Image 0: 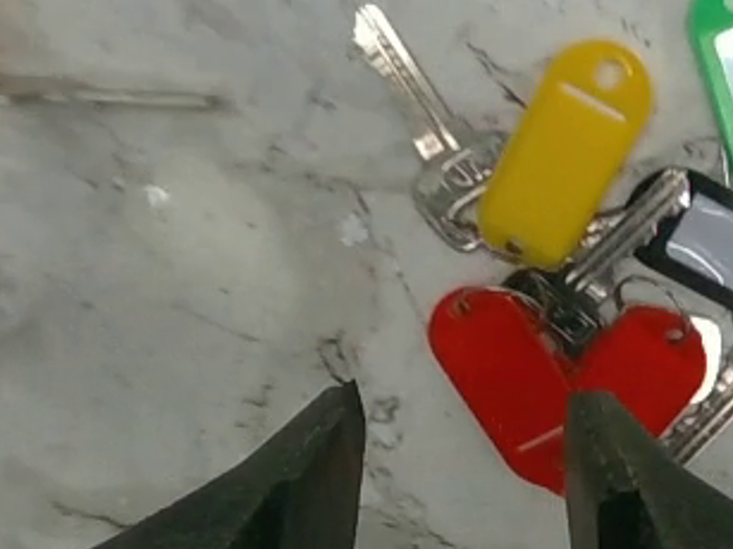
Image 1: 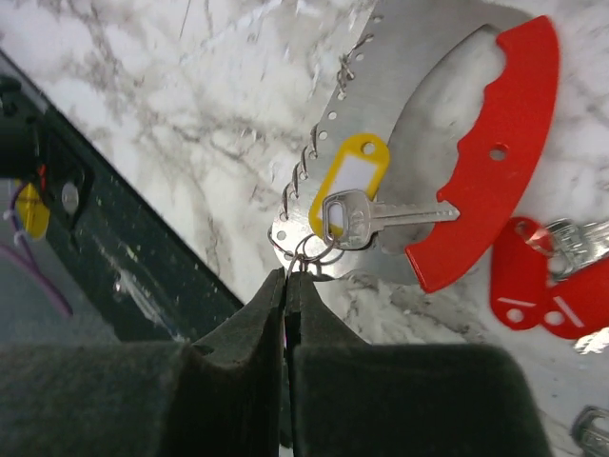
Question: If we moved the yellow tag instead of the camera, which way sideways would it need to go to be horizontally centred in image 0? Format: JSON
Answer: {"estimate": "left"}

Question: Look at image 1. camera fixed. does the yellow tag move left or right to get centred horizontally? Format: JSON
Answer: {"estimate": "right"}

